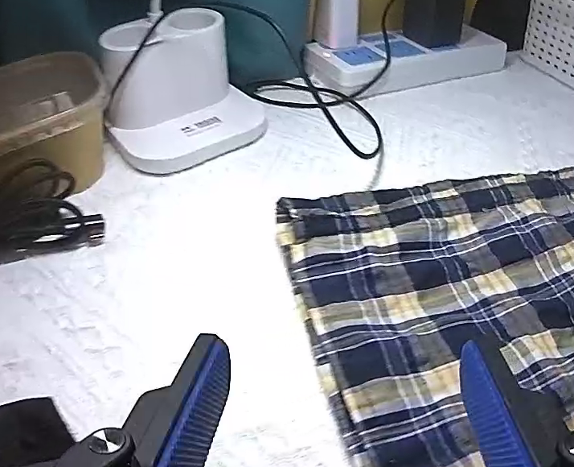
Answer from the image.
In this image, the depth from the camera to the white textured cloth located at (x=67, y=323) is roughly 8.3 inches.
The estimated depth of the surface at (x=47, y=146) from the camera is 9.8 inches.
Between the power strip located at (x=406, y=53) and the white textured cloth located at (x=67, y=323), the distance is 12.8 inches.
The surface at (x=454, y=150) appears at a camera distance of 12.6 inches.
